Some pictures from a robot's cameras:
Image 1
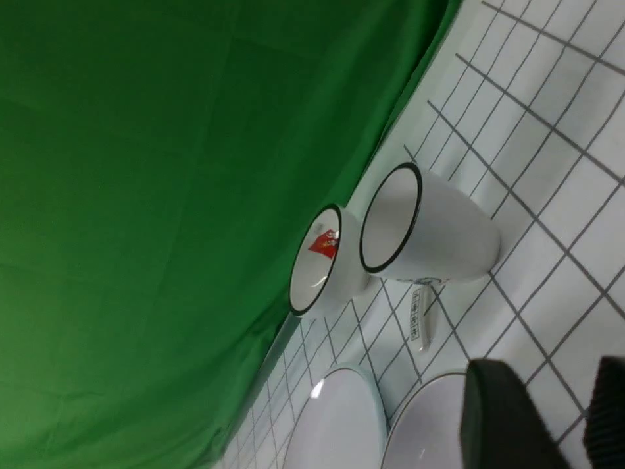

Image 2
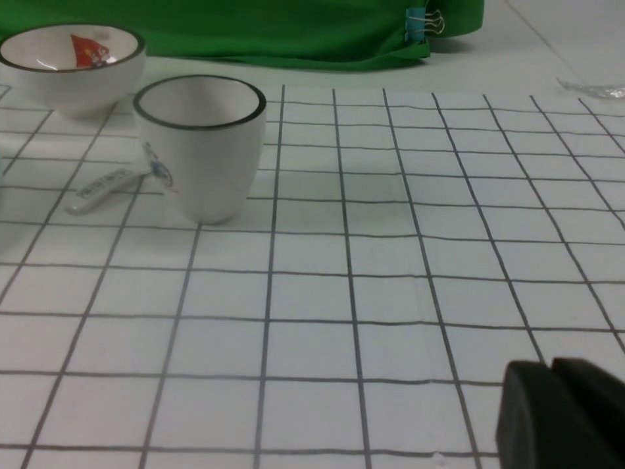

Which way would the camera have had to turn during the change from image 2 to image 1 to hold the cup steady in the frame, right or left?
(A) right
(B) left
A
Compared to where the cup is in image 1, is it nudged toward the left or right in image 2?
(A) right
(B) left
B
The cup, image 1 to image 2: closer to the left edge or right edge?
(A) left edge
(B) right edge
A
